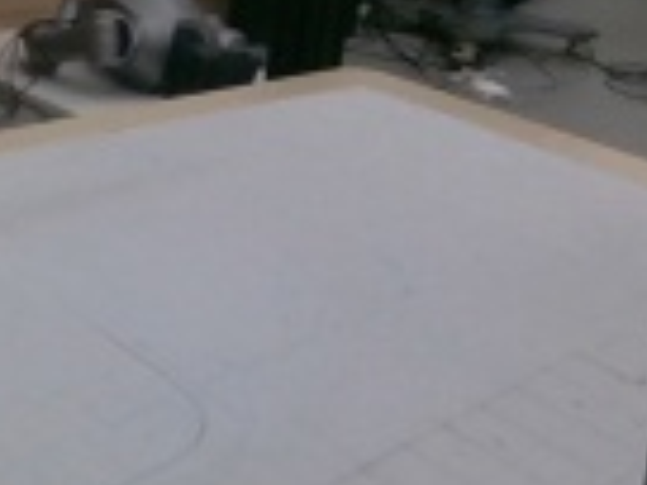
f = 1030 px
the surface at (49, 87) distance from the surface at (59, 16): 9 inches
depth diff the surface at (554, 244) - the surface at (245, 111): -4 inches
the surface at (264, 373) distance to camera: 13 inches
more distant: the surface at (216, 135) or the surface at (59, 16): the surface at (59, 16)
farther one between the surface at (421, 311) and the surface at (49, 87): the surface at (49, 87)
